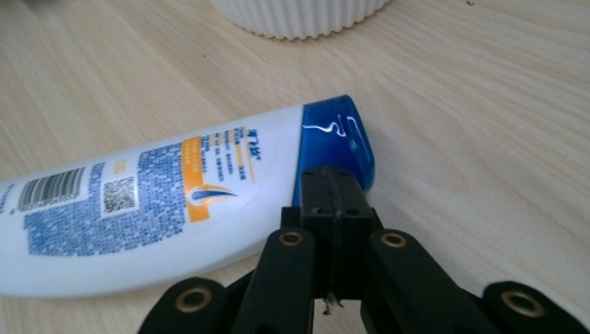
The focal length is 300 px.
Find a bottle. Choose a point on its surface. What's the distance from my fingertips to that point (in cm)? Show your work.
Where the fingertips would meet: at (318, 184), depth ≈ 11.2 cm
Bottle: at (138, 209), depth ≈ 11.4 cm
Forward = object depth − fingertip depth = 11.4 − 11.2 = 0.2 cm
Right of the fingertips ≈ -6.8 cm
Down from the fingertips ≈ 1.0 cm
Total distance = √(forward² + right² + down²) = √(0.2² + (-6.8)² + 1.0²) = 6.9 cm
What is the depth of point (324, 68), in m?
0.174
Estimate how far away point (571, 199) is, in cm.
12.5
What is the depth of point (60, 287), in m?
0.117
